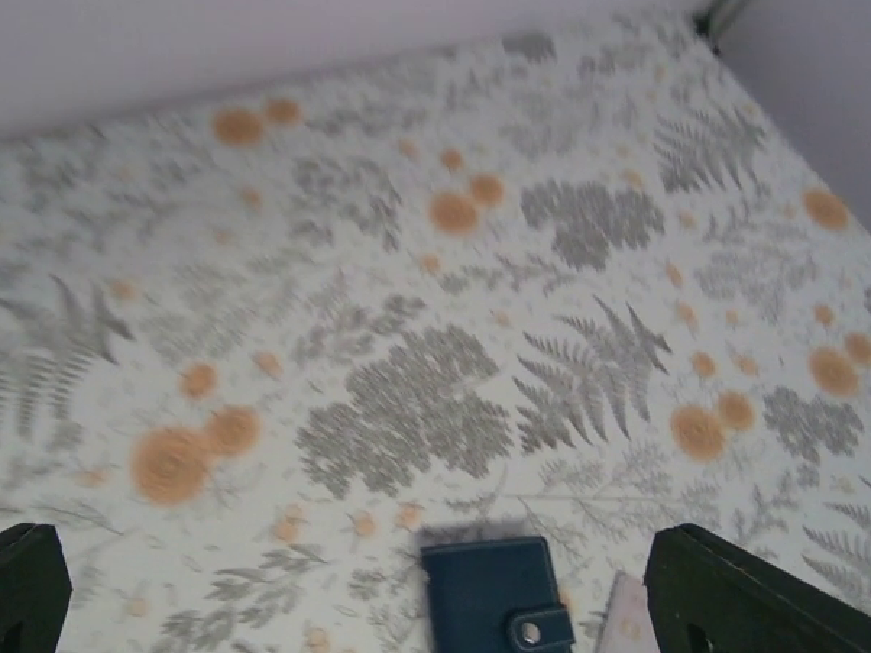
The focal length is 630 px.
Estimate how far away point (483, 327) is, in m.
0.45
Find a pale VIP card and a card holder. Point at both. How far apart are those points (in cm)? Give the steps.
Pale VIP card: pixel (627, 652), depth ≈ 36.9 cm
Card holder: pixel (499, 617), depth ≈ 35.3 cm
Offset across the image ≈ 8.5 cm
Depth offset = 36.9 - 35.3 = 1.6 cm
Total distance = √(offset across the image² + depth offset²) = √(8.5² + 1.6²) = 8.6 cm
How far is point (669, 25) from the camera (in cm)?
64.6
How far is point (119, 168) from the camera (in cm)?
45.3
